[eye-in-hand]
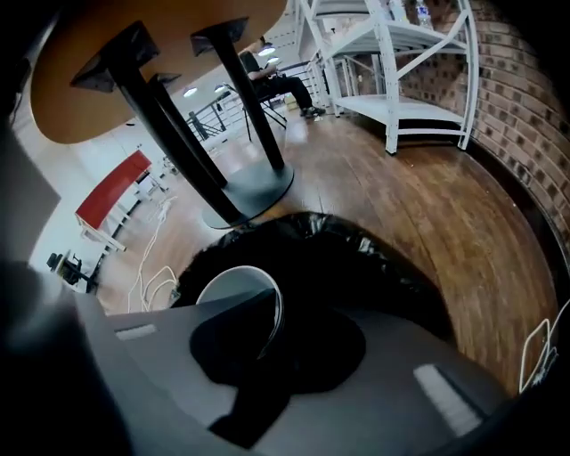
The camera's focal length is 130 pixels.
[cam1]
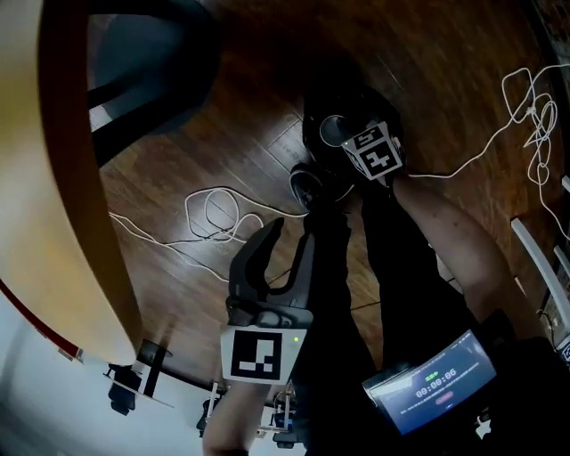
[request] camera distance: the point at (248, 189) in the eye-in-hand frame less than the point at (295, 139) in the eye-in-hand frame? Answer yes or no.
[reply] Yes.
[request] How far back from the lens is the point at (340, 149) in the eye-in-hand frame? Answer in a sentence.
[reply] The depth of the point at (340, 149) in the eye-in-hand frame is 64.5 centimetres.
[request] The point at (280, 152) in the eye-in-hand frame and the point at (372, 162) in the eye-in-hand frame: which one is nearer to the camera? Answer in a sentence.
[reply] Measured from the camera, the closer of the point at (280, 152) in the eye-in-hand frame and the point at (372, 162) in the eye-in-hand frame is the point at (372, 162) in the eye-in-hand frame.
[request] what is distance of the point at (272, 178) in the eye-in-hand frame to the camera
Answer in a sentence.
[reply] The point at (272, 178) in the eye-in-hand frame appears at a camera distance of 65.9 centimetres.
